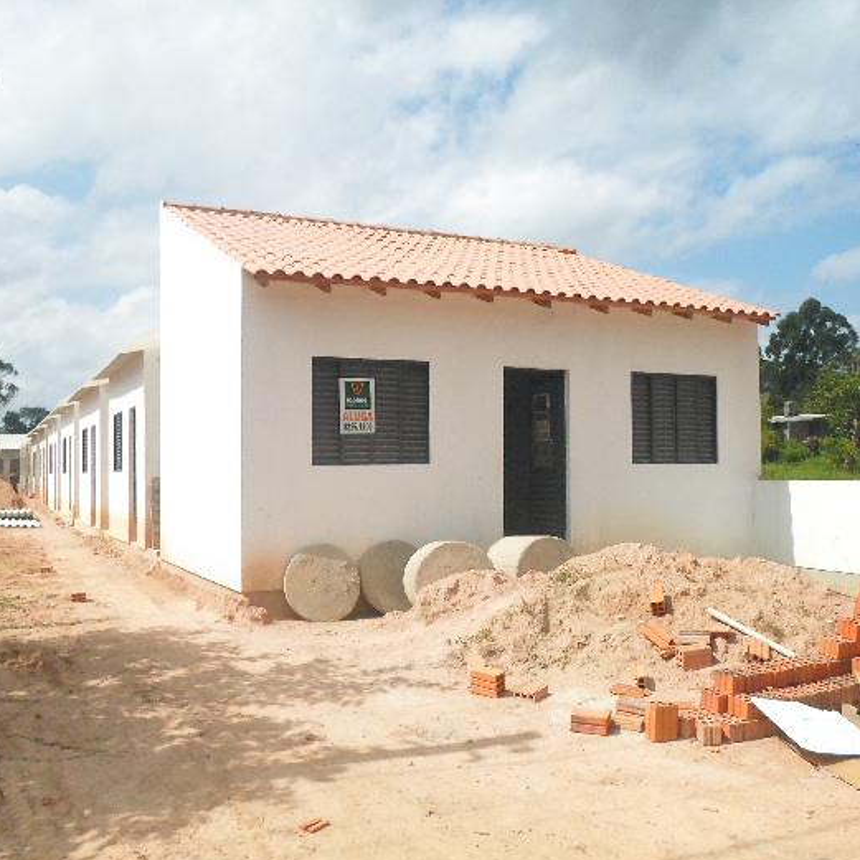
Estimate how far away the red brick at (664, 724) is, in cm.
491.6
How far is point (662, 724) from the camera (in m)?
4.87
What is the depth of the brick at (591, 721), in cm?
485.7
